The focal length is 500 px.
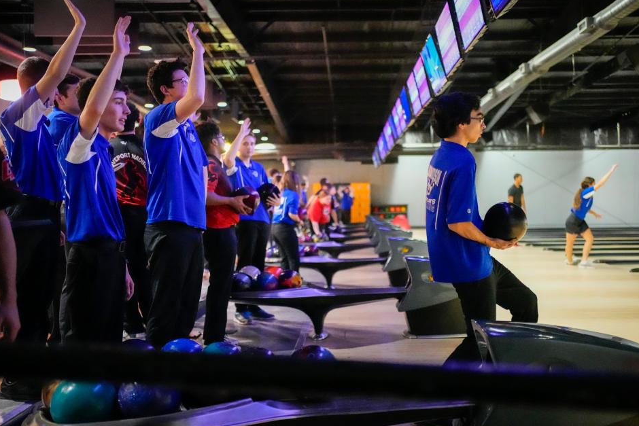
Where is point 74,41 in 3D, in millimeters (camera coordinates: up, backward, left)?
(683, -1997, 973)

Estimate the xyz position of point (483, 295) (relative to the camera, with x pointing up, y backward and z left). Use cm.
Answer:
(-36, -220, -72)

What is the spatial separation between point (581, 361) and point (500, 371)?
1459mm

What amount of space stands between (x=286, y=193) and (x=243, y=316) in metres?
1.83

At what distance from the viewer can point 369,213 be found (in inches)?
846

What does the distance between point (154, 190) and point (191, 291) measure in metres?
0.57

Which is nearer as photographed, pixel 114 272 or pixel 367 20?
pixel 114 272

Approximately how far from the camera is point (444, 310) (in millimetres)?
3797

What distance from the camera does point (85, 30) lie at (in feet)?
20.2

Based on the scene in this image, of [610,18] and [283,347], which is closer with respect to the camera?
[283,347]

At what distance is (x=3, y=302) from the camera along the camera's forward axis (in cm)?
125

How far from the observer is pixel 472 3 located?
3.93 meters

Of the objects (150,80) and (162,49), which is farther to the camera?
(162,49)

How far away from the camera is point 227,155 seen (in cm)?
429

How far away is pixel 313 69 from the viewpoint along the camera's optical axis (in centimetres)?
1124

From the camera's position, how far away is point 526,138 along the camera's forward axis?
1921 centimetres

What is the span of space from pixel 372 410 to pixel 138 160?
232 centimetres

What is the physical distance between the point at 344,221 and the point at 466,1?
55.1 ft

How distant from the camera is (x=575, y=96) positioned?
1443 cm

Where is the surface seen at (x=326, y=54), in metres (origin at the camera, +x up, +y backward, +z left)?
(2.81, -8.94, -0.13)

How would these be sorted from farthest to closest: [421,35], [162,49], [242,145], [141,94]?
[141,94]
[162,49]
[421,35]
[242,145]

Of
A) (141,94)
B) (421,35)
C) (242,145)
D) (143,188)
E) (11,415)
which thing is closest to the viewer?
(11,415)

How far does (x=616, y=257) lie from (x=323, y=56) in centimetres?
647
